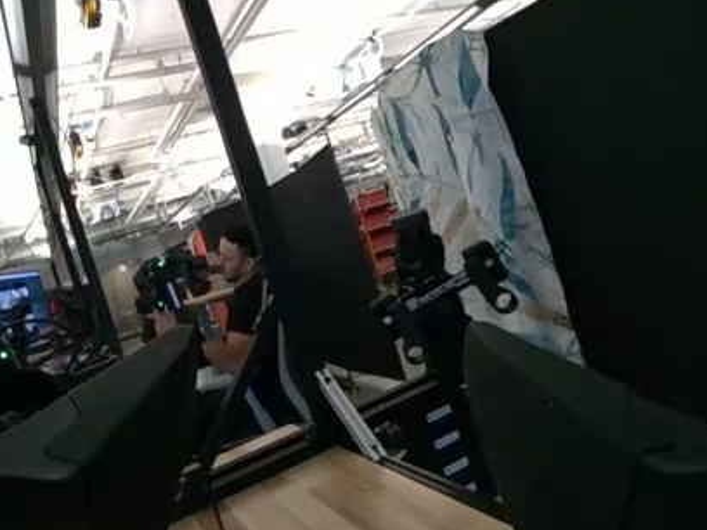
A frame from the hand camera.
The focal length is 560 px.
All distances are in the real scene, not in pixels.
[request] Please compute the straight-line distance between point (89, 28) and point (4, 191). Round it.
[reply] 2.2 m
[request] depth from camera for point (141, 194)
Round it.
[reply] 4.5 m
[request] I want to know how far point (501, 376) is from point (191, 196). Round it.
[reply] 4.7 m
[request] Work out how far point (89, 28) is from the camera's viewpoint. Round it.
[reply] 2.9 m
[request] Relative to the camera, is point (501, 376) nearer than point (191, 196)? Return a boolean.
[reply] true
